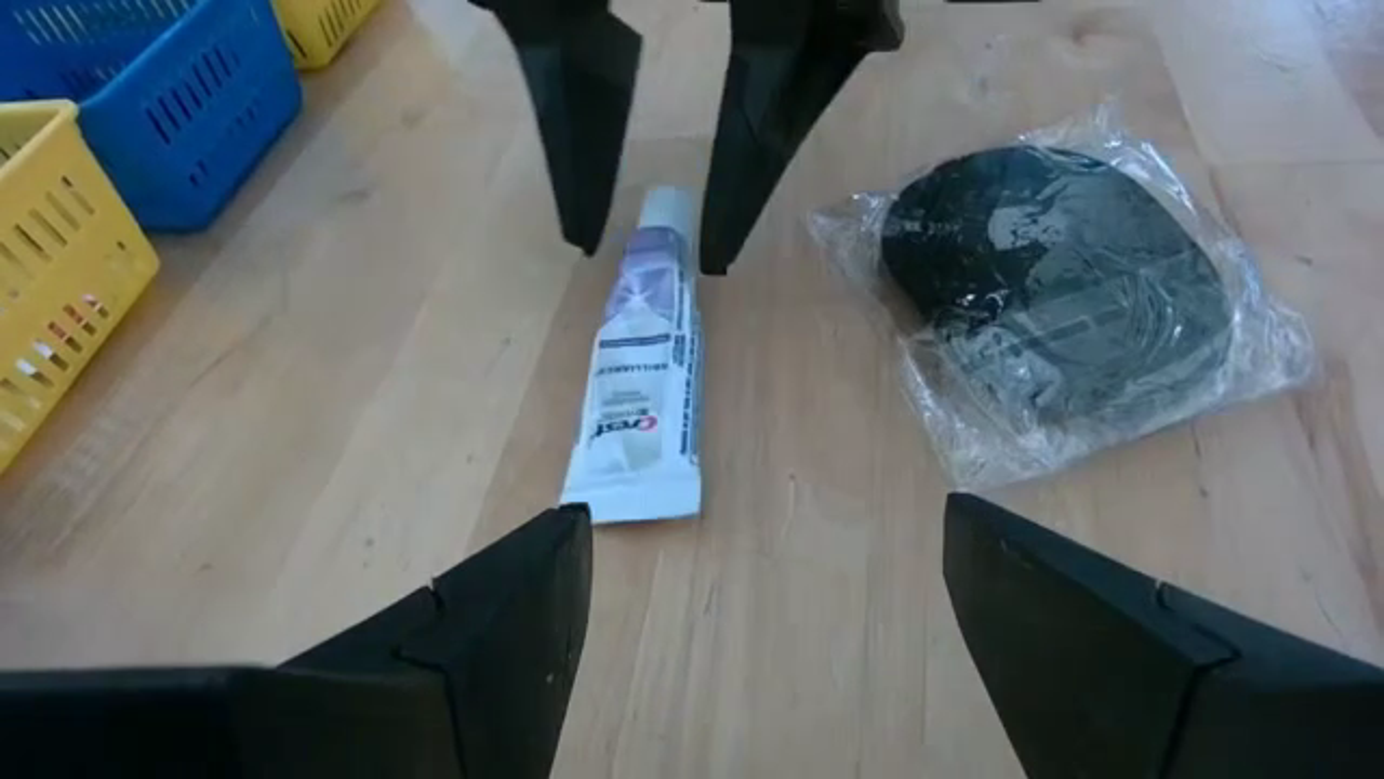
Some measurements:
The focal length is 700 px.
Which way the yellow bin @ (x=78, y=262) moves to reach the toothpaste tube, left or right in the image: right.
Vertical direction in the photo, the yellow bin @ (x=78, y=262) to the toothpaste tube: down.
